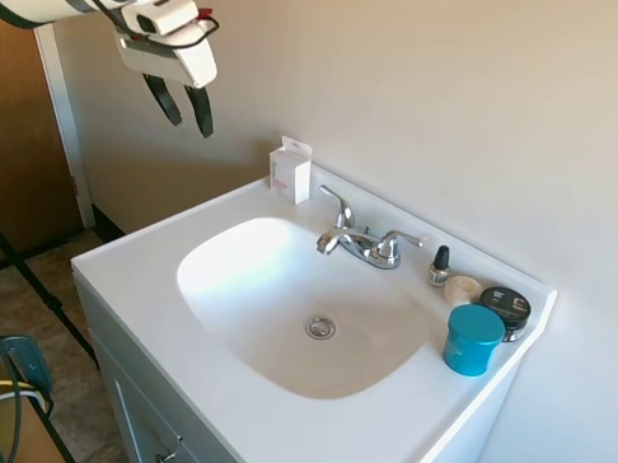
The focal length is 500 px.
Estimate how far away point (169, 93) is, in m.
0.795
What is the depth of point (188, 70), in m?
0.652
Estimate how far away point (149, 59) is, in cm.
71.4
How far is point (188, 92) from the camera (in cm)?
71.1
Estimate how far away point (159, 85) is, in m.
0.777
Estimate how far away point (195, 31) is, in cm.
64.4
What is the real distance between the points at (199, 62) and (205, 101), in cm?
8.5
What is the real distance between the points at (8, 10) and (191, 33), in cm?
20.5
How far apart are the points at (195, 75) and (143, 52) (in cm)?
11.8
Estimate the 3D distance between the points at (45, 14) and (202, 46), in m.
0.184
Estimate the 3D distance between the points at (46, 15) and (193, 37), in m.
0.169
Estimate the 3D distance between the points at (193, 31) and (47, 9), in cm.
16.9
